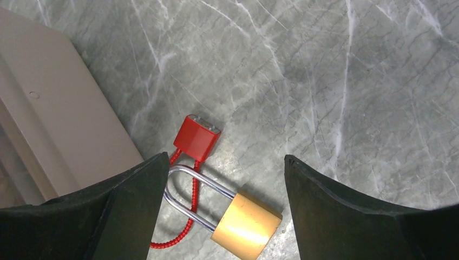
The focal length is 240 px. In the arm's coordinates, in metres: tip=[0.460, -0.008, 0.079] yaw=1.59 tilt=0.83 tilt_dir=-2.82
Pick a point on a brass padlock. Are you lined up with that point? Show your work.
Brass padlock: at (243, 232)
Going straight down, the gripper lands at: (250, 143)
Error right in the picture ≈ -0.002 m
Error up in the picture ≈ -0.076 m
Picture right, in the arm's axes = (cos(yaw), sin(yaw)) = (cos(1.59), sin(1.59)) = (-0.019, 1.000)
Picture up, in the arm's axes = (-sin(yaw), cos(yaw)) = (-1.000, -0.019)
Move = error right · picture right + error up · picture up = -0.002 · (-0.019, 1.000) + (-0.076) · (-1.000, -0.019) = (0.076, -0.001) m
New position = tip + move = (0.460, -0.008) + (0.076, -0.001) = (0.536, -0.009) m
Length of the move = √(0.076² + (-0.001)²) = 0.076 m
Lined up (within 0.02 m)? 0.076 ≥ 0.02, so no
